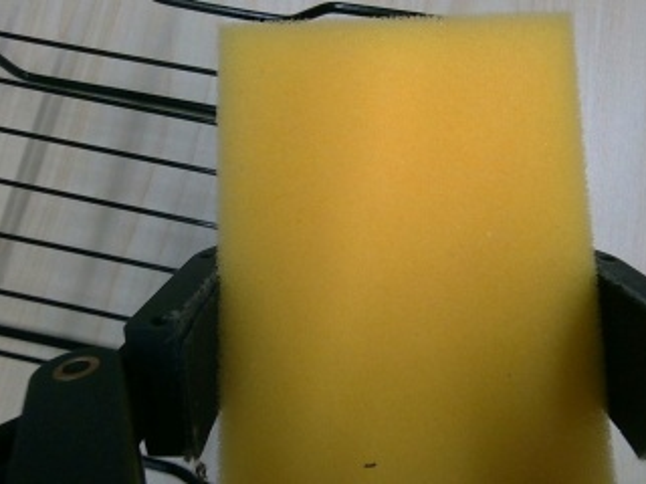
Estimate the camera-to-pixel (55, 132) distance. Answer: 189 millimeters.
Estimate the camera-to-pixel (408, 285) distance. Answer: 72 millimeters.
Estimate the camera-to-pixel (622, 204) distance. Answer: 173 millimeters.
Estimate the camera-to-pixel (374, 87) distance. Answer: 73 millimeters.
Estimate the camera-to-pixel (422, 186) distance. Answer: 72 millimeters.
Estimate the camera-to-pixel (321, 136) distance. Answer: 74 millimeters.
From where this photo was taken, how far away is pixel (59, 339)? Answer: It's about 178 millimeters away.
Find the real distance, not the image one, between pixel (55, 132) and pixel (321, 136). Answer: Around 161 millimeters, point to point.
